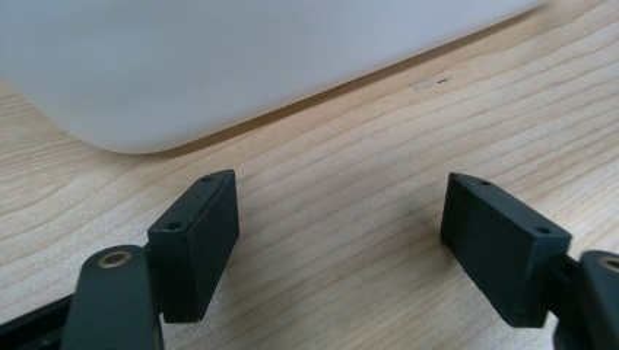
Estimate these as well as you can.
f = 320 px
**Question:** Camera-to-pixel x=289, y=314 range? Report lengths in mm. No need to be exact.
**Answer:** 94

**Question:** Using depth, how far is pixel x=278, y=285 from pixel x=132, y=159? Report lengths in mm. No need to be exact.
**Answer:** 73

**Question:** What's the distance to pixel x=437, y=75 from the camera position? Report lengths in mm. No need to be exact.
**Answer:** 142

